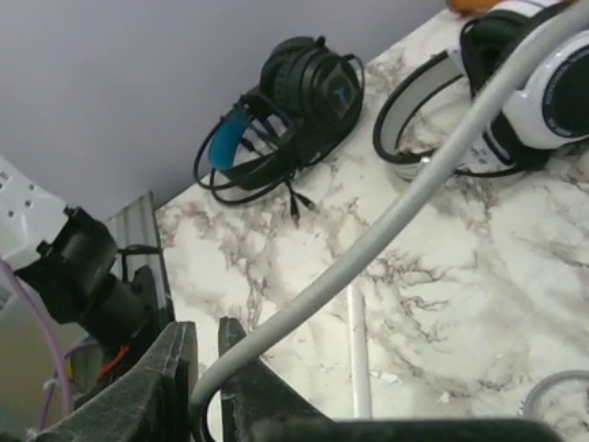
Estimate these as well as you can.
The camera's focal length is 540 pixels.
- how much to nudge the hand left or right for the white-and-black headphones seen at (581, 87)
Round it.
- right by 0.25 m
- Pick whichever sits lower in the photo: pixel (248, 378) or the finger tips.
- pixel (248, 378)
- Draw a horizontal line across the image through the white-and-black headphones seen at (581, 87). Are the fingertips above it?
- no
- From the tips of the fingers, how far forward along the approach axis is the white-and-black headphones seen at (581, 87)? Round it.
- 0.24 m
